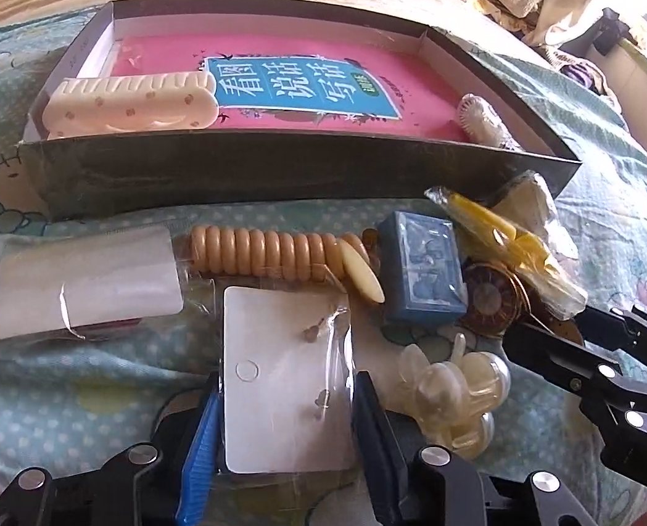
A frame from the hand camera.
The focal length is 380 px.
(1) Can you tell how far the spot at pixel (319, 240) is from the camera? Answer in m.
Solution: Approximately 0.143 meters.
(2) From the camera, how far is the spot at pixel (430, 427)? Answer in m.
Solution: Approximately 0.106 meters.
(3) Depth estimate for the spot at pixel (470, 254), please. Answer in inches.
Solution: Approximately 6.4 inches.
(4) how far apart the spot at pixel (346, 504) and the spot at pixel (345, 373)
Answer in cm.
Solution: Approximately 4.3 centimeters.
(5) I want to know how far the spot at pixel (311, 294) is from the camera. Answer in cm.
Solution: Approximately 13.3 centimeters.
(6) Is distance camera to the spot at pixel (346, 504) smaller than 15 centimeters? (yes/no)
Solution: Yes.
